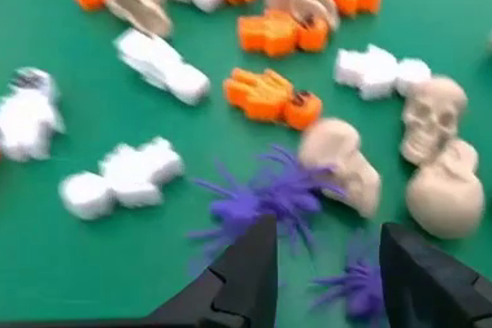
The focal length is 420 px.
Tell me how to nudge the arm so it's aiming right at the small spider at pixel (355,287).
Right 0.3 in; down 0.9 in

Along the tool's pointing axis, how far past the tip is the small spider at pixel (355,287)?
0.4 in

